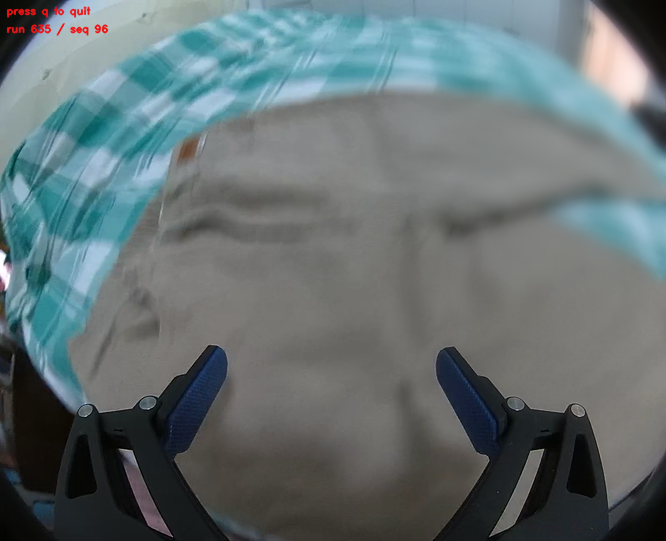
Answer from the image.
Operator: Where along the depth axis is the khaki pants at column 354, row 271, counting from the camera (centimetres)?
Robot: It's about 15.5 cm away.
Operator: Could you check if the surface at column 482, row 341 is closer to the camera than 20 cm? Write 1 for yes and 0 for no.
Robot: 1
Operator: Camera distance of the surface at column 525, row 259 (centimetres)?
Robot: Depth: 14.6 cm.
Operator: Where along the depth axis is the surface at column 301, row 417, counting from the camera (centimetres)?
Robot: The camera is 11.8 cm from the surface at column 301, row 417.
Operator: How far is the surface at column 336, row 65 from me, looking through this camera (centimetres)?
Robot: Depth: 36.0 cm.
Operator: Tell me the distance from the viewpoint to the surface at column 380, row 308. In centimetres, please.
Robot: Somewhere near 14.2 cm.
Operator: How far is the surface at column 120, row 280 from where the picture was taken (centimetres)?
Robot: I'd estimate 17.1 cm.
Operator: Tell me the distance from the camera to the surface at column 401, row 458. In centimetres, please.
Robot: 10.0 cm, roughly.
